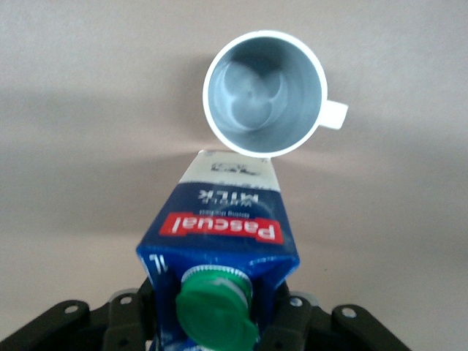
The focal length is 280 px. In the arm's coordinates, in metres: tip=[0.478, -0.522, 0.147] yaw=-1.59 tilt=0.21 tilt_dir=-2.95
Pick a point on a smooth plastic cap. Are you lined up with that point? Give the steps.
Smooth plastic cap: at (213, 301)
Where the gripper would land: (220, 195)
Gap right in the picture ~ 0.000 m
Gap up in the picture ~ 0.030 m, after correcting for the viewing angle (in raw pixels, the point is below the landing spot)
Picture right, in the arm's axes = (cos(yaw), sin(yaw)) = (cos(-1.59), sin(-1.59)) = (-0.019, -1.000)
Picture up, in the arm's axes = (-sin(yaw), cos(yaw)) = (1.000, -0.019)
Move = gap right * picture right + gap up * picture up = 0.000 * (-0.019, -1.000) + 0.030 * (1.000, -0.019) = (0.030, -0.001) m
Goal = tip + move = (0.478, -0.522) + (0.030, -0.001) = (0.508, -0.523) m
Length of the move = sqrt(0.030**2 + (-0.001)**2) = 0.030 m
Lined up (within 0.02 m)? 0.030 >= 0.02, so no
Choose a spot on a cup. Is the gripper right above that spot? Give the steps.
Cup: at (265, 102)
Where the gripper would land: (220, 195)
Gap right in the picture ~ 0.049 m
Gap up in the picture ~ 0.097 m
Picture right, in the arm's axes = (cos(yaw), sin(yaw)) = (cos(-1.59), sin(-1.59)) = (-0.019, -1.000)
Picture up, in the arm's axes = (-sin(yaw), cos(yaw)) = (1.000, -0.019)
Move = gap right * picture right + gap up * picture up = 0.049 * (-0.019, -1.000) + 0.097 * (1.000, -0.019) = (0.096, -0.051) m
Goal = tip + move = (0.478, -0.522) + (0.096, -0.051) = (0.574, -0.573) m
Length of the move = sqrt(0.096**2 + (-0.051)**2) = 0.109 m
Lined up (within 0.02 m)? 0.109 >= 0.02, so no
